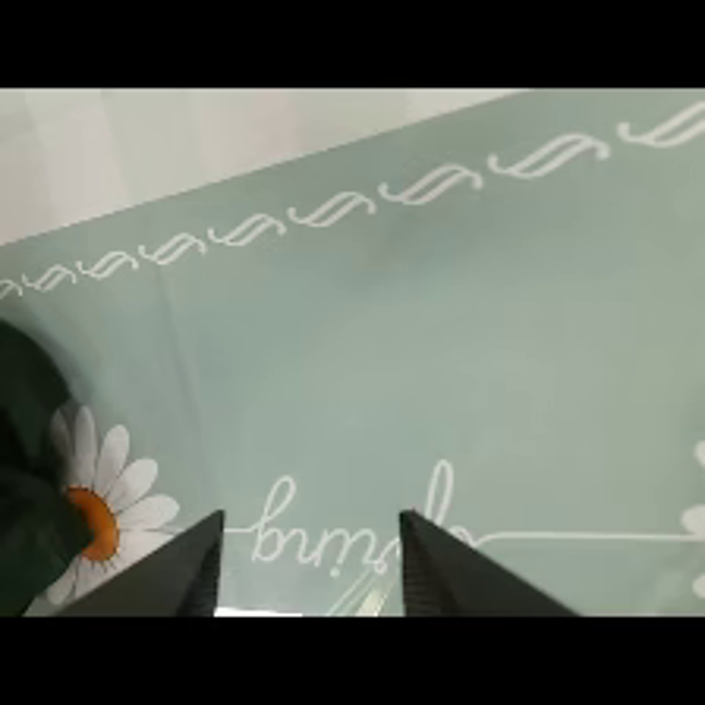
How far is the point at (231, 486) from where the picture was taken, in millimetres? Approximately 298 mm
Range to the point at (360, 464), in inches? Approximately 10.4 in
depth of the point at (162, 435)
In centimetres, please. Approximately 31.0 cm
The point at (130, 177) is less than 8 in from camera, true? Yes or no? No
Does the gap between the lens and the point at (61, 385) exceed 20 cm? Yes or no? Yes
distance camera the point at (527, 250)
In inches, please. Approximately 8.4 in
